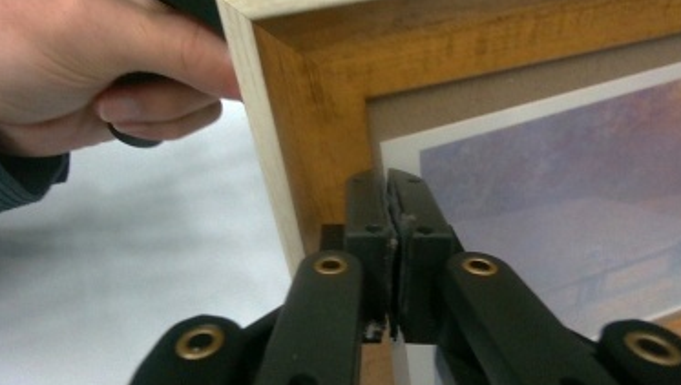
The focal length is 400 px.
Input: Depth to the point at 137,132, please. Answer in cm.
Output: 16.4
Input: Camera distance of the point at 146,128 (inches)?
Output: 6.4
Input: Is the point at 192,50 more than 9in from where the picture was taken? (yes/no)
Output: No.
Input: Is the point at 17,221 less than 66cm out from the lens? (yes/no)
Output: Yes.
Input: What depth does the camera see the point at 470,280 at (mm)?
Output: 66
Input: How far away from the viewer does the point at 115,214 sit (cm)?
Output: 27.6
